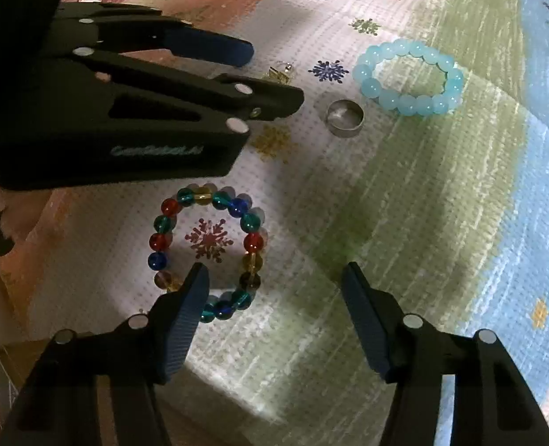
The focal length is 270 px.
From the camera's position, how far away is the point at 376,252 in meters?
0.121

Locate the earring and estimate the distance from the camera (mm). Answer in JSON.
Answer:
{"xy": [280, 71], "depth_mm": 145}

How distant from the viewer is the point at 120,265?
0.134m

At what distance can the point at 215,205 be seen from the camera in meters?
0.133

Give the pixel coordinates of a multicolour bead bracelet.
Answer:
(209,252)

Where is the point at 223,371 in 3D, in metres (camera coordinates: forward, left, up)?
(0.118, 0.025, -0.074)

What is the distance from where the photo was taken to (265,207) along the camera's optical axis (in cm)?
13.2

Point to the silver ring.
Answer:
[346, 117]

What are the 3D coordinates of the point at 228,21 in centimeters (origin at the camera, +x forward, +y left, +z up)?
(16.1, 3.6, 15.1)

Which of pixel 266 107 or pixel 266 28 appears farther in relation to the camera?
pixel 266 28

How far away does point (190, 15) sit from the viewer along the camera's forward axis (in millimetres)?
169

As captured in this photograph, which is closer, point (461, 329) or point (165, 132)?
point (165, 132)

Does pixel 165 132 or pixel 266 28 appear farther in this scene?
pixel 266 28

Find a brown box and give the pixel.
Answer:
[7, 363]

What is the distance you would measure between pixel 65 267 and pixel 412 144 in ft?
0.730

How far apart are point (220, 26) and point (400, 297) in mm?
212

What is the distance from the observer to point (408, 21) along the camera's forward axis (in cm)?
14.1

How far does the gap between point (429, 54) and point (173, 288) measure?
21.2 centimetres

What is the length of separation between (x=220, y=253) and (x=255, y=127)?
0.069 metres

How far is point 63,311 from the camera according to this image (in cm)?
13.5

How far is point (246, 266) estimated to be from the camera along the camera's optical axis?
0.414 ft

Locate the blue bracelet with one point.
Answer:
[408,78]
